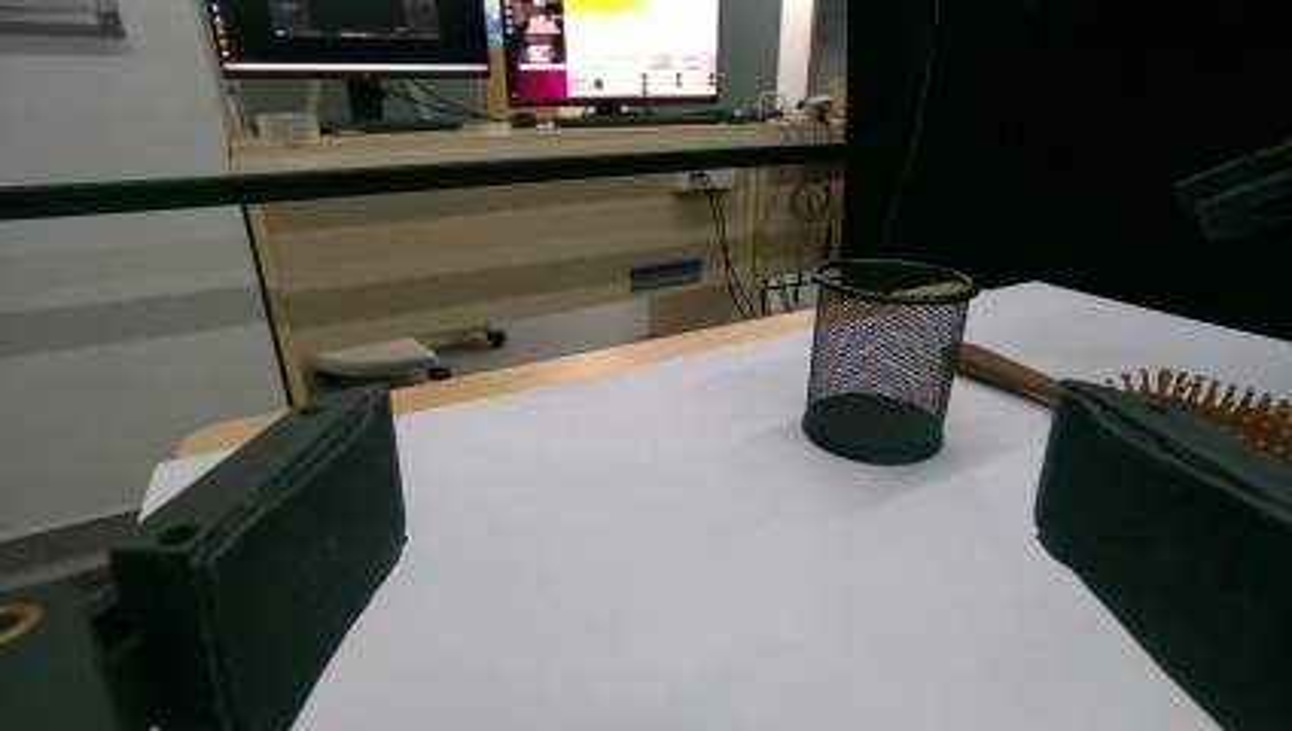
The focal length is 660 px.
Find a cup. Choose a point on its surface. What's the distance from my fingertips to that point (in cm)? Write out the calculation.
Where the fingertips would meet: at (707, 403), depth ≈ 11.2 cm
Cup: at (888, 360), depth ≈ 34.7 cm
Ahead = object depth - fingertip depth = 34.7 - 11.2 = 23.5 cm
Right of the fingertips ≈ 11.8 cm
Down from the fingertips ≈ -0.8 cm
Total distance = √(ahead² + right² + down²) = √(23.5² + 11.8² + (-0.8)²) = 26.3 cm
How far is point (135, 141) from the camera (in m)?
1.107
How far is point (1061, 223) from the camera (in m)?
1.431
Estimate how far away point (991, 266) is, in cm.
159.7
